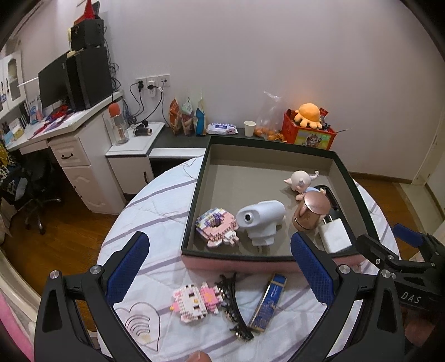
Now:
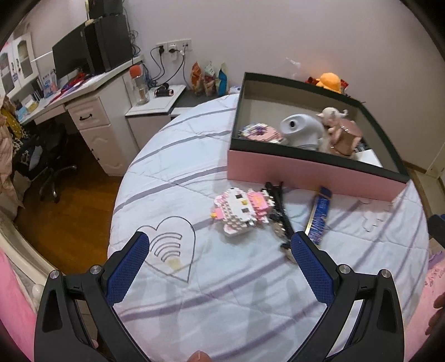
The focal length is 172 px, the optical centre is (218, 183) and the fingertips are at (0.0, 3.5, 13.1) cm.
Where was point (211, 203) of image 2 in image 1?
[171, 294]
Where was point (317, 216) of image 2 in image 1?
[266, 304]
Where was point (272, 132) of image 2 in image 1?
[229, 222]
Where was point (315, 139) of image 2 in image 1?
[272, 227]
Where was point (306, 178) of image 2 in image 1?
[259, 268]
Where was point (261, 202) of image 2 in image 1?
[211, 298]
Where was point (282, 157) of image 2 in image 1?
[233, 261]
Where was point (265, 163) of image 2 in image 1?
[217, 263]
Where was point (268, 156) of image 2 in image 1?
[219, 260]
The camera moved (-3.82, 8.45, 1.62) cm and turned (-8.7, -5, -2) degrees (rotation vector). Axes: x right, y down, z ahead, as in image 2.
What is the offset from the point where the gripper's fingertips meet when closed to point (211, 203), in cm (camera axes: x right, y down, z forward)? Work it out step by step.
Match in image 1: (171, 294)
Lens distortion: too large to triangulate
Estimated depth ≈ 18.4 cm
Right of the camera = (x - centre x) × depth / focal length = (211 - 218) × 18.4 / 172 = -0.7 cm
Down from the camera = (y - centre y) × depth / focal length = (203 - 183) × 18.4 / 172 = 2.1 cm
Offset = (right, down, depth) - fingertips = (-0.7, 2.1, 18.4) - (0.0, 3.5, 13.1) = (-0.7, -1.4, 5.3) cm
Between the fingers? no
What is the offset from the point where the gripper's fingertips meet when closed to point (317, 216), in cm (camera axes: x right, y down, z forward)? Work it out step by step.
Match in image 1: (266, 304)
Lens distortion: too large to triangulate
Estimated depth ≈ 15.8 cm
Right of the camera ≈ 10.5 cm
Down from the camera ≈ 3.5 cm
Offset = (right, down, depth) - fingertips = (10.5, 3.5, 15.8) - (0.0, 3.5, 13.1) = (10.5, 0.0, 2.7) cm
Between the fingers? no
